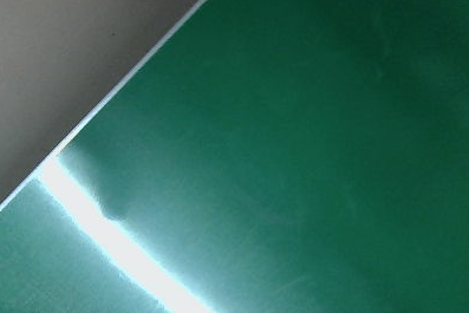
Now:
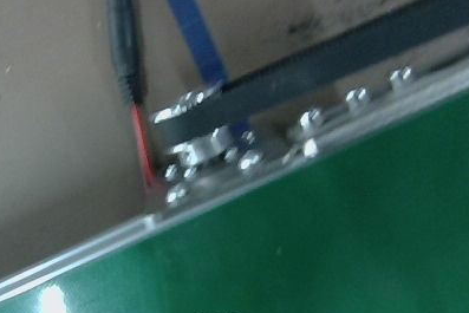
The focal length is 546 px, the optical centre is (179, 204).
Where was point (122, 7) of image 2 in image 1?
out of view
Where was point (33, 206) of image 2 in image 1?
[133, 29]
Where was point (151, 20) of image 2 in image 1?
out of view
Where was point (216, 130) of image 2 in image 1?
out of view
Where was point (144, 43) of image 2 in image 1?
out of view
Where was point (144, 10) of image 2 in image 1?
out of view
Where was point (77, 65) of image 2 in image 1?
out of view
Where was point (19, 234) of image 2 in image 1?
[128, 62]
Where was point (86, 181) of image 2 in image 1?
out of view
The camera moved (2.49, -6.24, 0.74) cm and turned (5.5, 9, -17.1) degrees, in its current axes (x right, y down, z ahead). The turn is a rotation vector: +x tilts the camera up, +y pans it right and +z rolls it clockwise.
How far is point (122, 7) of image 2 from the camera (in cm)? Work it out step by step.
Same point in image 1: out of view, so can't triangulate
Estimated depth ≈ 20.8 cm
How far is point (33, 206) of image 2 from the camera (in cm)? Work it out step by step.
Same point in image 1: (133, 29)
Lens distortion: small
Corrected for the turn = (133, 29) rotated by (-5.5, -9, 17.1) degrees = (94, 64)
Disparity in y = 64 - 206 = -142 px
Pixels from centre = 64 - 204 = -140 px
Depth = (focal length · move down - pixels from centre · move ahead) / disparity = (546 · (-6.24) - (-140) · 0.74) / (-142) = (-3407.04 - (-103.6)) / (-142) = -3303.44 / (-142) = 23.3 cm
